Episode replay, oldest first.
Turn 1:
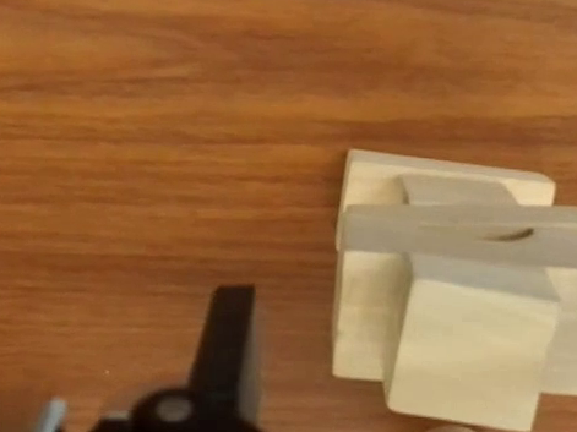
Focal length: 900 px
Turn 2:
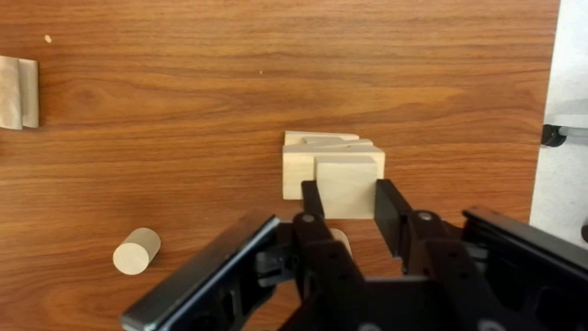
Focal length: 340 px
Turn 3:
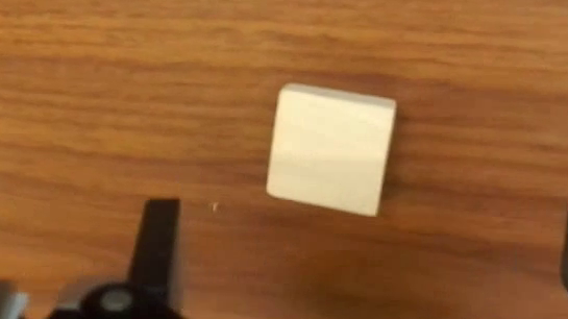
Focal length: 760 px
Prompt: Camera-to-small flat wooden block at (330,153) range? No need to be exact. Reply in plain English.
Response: About 22 cm.

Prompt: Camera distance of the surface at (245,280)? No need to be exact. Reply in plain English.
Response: 24 cm from the camera.

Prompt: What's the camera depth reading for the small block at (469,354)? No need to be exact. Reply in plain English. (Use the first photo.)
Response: Around 18 cm.

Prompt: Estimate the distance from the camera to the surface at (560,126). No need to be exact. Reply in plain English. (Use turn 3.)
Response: Roughly 21 cm from the viewpoint.

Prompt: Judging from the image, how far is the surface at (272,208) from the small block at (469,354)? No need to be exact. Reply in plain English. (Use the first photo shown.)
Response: Around 11 cm, point to point.

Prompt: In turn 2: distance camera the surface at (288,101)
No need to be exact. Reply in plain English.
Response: It's 29 cm away.

